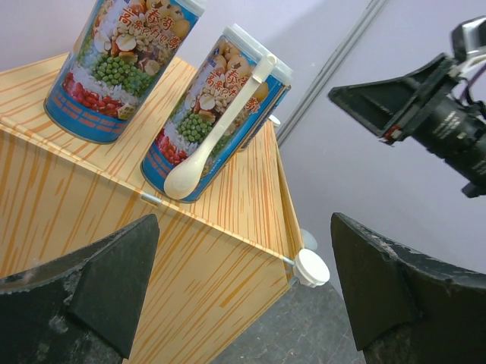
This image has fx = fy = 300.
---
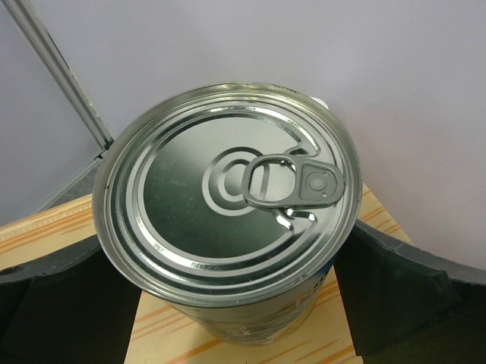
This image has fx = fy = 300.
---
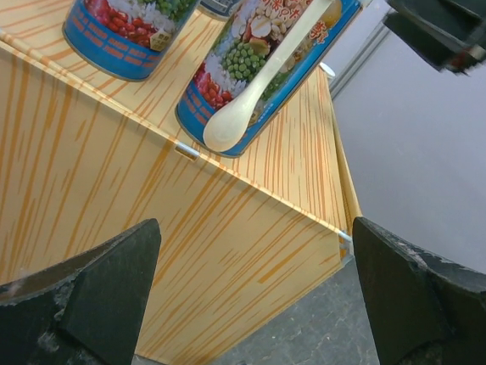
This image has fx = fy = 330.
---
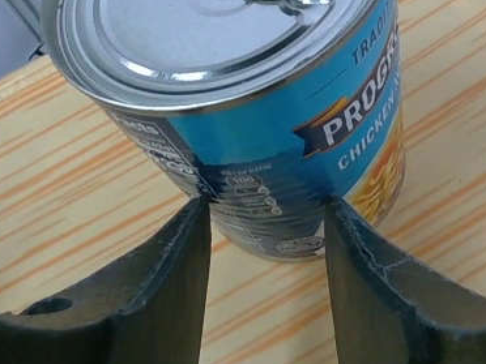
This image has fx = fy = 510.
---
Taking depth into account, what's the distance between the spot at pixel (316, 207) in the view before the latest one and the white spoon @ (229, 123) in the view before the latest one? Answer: approx 4.3 inches
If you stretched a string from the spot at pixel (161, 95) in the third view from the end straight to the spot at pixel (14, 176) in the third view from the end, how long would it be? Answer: 16.9 inches or so.
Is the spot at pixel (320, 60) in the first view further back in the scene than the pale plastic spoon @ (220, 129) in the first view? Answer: Yes
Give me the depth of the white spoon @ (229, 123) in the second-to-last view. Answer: Close to 8.4 inches.
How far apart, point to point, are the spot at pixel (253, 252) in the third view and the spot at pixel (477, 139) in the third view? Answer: Estimated: 27.8 inches.
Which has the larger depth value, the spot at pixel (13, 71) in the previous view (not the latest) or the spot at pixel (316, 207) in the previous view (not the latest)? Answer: Farther: the spot at pixel (316, 207) in the previous view (not the latest)
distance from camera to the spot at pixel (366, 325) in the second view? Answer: Approximately 4.0 inches.
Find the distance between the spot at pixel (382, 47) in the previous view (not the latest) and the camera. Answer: Close to 35.0 inches.
